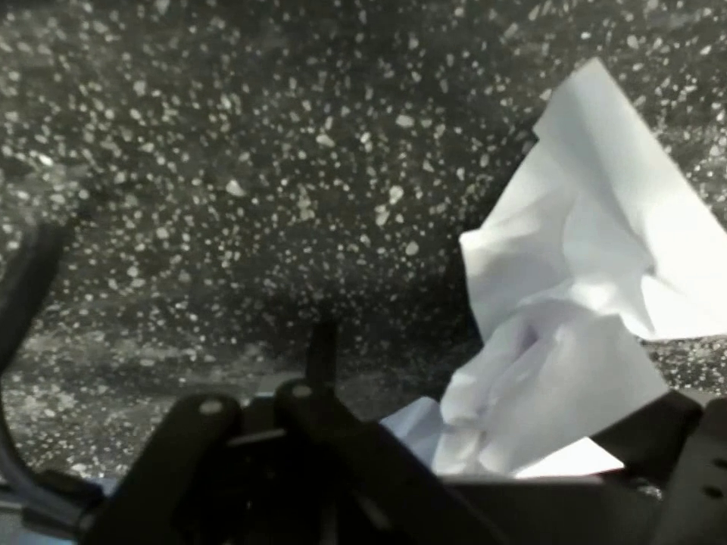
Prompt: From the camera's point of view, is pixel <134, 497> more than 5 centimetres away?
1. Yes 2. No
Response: 1.

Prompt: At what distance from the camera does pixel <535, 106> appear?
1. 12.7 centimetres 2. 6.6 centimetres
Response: 1.

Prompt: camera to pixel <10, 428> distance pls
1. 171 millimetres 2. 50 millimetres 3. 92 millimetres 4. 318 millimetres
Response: 1.

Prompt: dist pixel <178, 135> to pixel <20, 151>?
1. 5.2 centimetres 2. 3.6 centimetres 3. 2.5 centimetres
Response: 2.

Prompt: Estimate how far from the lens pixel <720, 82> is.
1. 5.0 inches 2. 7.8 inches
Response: 1.

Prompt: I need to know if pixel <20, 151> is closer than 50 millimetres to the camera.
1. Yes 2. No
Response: 2.

